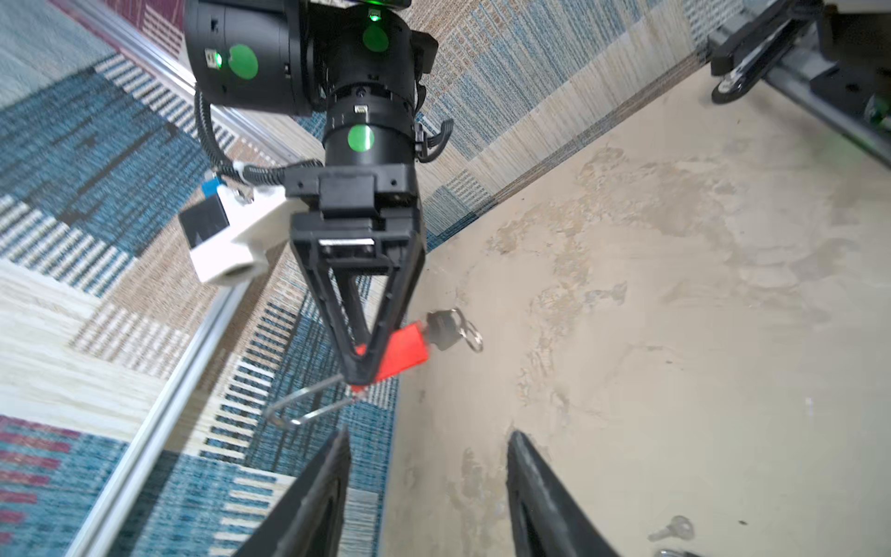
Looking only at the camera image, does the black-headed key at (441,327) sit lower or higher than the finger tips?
higher
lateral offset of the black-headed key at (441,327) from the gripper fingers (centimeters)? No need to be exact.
right by 1
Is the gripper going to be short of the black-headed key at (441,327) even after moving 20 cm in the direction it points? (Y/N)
N
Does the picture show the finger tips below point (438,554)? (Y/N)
N
